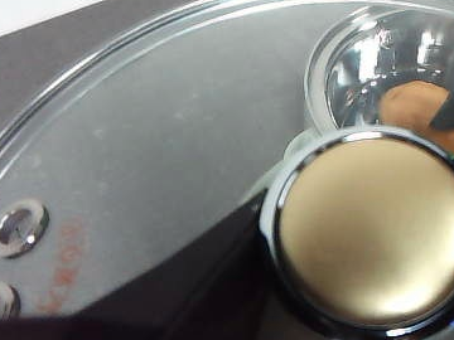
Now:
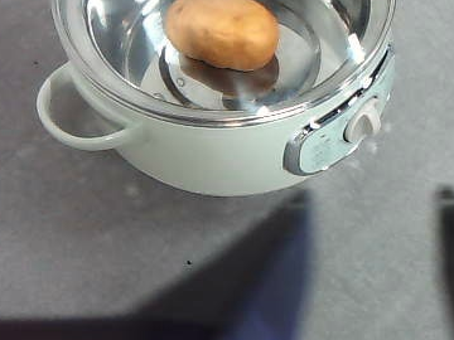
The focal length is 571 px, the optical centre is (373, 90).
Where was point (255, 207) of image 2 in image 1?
hidden
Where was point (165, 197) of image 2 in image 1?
hidden
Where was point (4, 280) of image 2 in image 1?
hidden
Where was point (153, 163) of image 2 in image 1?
hidden
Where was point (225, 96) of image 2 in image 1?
hidden
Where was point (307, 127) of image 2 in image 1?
out of view
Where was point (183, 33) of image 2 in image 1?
[398, 114]
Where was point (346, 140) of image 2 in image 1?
out of view
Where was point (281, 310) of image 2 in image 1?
on the gripper
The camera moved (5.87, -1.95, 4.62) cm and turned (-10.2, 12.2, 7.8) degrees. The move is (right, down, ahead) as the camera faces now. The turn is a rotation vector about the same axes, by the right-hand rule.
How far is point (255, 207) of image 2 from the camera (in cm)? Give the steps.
In image 1: hidden, so can't triangulate
Depth by eye ≈ 47.4 cm
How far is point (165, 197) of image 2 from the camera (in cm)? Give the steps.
In image 1: hidden, so can't triangulate
Depth by eye ≈ 47.0 cm
